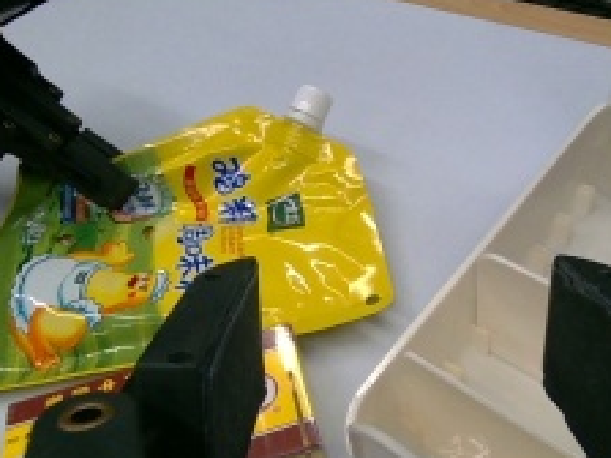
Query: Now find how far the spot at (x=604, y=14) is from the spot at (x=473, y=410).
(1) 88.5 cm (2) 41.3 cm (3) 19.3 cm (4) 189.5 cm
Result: (4) 189.5 cm
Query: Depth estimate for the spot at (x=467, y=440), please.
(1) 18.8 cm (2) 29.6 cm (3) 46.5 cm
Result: (1) 18.8 cm
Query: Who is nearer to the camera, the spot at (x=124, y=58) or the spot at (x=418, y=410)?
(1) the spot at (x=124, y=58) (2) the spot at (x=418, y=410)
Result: (2) the spot at (x=418, y=410)
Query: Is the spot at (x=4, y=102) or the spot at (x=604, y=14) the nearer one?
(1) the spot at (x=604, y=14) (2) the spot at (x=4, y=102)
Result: (2) the spot at (x=4, y=102)
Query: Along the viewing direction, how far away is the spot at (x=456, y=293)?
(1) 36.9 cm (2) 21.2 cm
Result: (2) 21.2 cm
